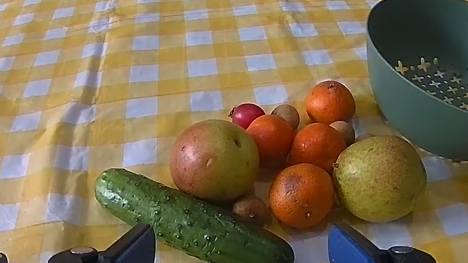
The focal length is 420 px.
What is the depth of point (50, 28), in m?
0.509
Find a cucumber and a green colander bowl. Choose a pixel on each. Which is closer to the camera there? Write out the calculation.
Cucumber: pixel (183, 221), depth: about 27.0 cm
Green colander bowl: pixel (457, 78), depth: about 42.5 cm
Compare the depths: 27.0 < 42.5
Answer: cucumber
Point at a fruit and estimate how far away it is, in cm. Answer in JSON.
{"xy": [379, 178], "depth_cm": 26.7}
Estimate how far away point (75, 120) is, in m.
0.384
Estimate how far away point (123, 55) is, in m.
0.459
